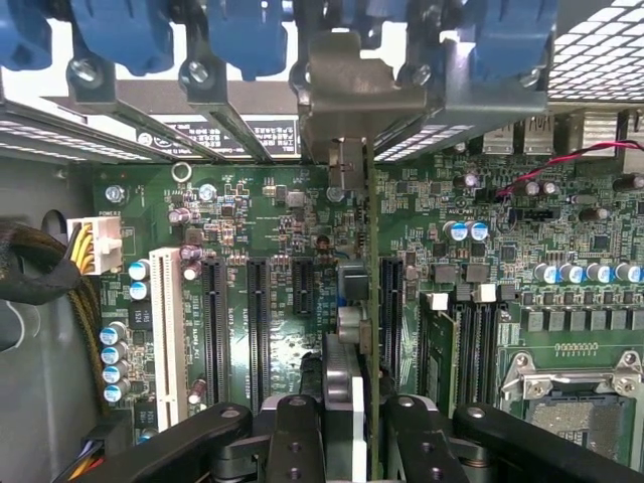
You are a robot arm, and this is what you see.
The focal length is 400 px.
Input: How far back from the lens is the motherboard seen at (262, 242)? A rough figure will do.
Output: 18 cm.
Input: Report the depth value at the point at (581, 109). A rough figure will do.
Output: 15 cm.
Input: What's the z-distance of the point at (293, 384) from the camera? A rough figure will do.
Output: 19 cm.
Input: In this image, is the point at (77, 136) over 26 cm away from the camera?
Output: No.
